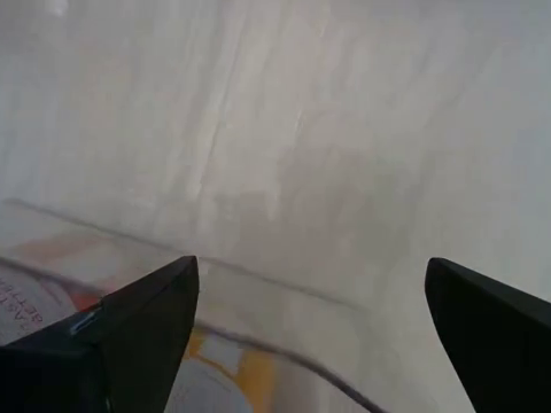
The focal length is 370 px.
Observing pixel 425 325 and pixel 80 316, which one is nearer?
pixel 80 316

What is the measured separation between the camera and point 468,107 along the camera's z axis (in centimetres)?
17.7

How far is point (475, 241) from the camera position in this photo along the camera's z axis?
0.182 m

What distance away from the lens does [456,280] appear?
0.088m

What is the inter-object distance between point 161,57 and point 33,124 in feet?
0.252

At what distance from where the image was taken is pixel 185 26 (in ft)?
0.596

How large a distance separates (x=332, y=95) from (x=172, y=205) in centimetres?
9.7

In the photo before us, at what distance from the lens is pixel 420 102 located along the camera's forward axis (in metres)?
0.178

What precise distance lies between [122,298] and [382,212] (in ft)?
0.452

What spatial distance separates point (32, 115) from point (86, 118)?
30 millimetres

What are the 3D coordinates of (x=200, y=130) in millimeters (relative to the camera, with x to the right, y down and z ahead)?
(-38, -38, 186)

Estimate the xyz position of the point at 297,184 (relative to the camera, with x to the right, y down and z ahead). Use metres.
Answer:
(0.011, -0.011, 0.185)

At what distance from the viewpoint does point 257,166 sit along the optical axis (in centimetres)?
18.5

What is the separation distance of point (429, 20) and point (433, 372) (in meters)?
0.172

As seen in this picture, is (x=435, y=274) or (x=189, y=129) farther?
(x=189, y=129)

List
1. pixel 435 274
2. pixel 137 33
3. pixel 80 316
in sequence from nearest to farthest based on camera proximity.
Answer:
pixel 80 316, pixel 435 274, pixel 137 33

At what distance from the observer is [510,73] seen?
174mm

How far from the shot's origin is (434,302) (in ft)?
0.323

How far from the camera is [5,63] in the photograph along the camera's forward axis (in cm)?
18.9

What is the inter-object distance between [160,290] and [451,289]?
6.9 cm

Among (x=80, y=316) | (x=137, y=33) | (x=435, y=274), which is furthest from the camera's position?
(x=137, y=33)

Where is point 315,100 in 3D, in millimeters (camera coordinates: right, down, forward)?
(19, -51, 181)

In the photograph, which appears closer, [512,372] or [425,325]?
[512,372]
